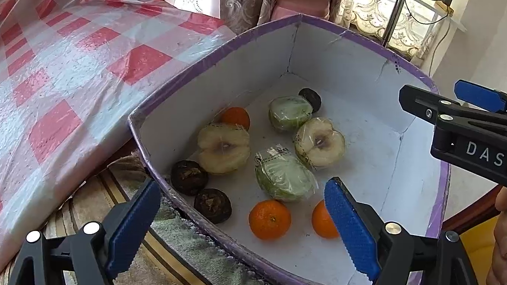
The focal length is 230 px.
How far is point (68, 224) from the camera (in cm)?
11.0
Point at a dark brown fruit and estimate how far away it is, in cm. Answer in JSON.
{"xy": [213, 203], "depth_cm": 21.2}
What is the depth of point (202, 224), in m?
0.115
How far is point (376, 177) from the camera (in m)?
0.265
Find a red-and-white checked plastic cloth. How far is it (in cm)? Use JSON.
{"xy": [49, 59], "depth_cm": 22.5}
